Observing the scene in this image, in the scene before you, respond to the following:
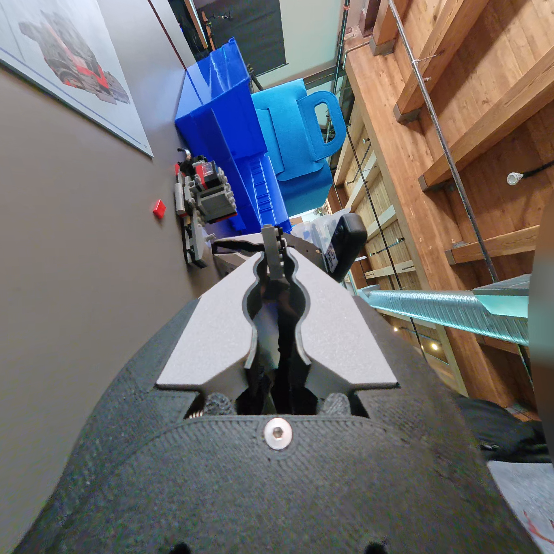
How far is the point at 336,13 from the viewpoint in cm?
361.1

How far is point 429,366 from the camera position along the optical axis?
6.9 centimetres

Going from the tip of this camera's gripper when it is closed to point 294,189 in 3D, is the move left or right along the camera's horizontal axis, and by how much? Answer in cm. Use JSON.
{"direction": "right", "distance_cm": 4.9}

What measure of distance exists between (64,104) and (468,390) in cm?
483.0

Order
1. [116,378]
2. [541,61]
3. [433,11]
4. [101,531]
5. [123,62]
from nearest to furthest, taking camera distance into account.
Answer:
[101,531] → [116,378] → [123,62] → [541,61] → [433,11]

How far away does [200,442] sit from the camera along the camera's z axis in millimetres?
49

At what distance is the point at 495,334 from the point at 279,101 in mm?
2755

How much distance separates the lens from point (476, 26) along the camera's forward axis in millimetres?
2448

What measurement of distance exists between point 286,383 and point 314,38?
5468mm

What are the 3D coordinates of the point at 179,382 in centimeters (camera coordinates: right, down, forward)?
(-2.7, 2.9, 6.4)

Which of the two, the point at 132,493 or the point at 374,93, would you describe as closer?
the point at 132,493

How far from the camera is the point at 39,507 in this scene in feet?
0.221

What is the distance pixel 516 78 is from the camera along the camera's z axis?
7.321ft

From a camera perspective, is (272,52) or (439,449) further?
(272,52)

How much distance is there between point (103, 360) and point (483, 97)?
4009mm

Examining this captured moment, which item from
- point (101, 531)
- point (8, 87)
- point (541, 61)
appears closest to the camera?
point (101, 531)

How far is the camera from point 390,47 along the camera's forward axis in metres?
3.786

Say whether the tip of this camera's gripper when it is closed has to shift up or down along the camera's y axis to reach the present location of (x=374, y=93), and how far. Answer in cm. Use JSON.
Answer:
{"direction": "up", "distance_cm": 303.5}

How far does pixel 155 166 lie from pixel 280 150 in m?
0.533

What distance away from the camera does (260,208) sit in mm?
456

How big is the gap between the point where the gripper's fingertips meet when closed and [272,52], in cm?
513.4

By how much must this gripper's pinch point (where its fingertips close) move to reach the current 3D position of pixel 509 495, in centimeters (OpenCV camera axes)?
(19.7, 20.2, 4.5)

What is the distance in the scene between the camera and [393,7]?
276.0 centimetres

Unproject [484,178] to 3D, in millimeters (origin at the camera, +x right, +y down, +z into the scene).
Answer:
(2570, -1218, 2881)

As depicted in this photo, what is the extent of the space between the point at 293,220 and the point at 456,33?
2.637 m

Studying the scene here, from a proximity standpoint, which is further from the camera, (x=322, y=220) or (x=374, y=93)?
(x=374, y=93)

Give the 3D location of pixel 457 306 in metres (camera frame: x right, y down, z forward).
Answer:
(2.024, 0.331, 2.602)
